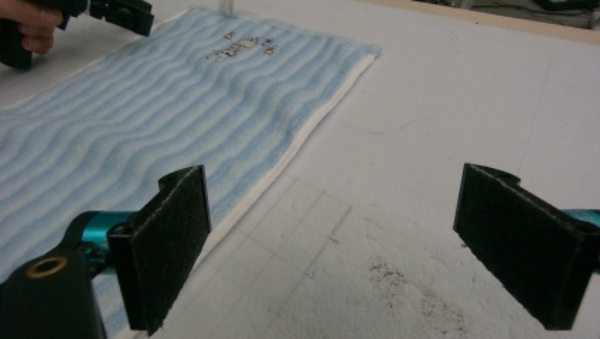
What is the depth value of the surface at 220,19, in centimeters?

Approximately 36.5 cm.

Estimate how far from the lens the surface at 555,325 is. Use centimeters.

The surface at 555,325 sits about 6.6 cm away.

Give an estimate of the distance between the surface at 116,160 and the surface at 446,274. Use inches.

Around 8.7 in, point to point.

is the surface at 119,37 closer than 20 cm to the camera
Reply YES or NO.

NO

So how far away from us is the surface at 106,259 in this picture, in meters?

Its depth is about 0.064 m.

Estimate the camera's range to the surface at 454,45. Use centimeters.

Looks like 28.5 cm.

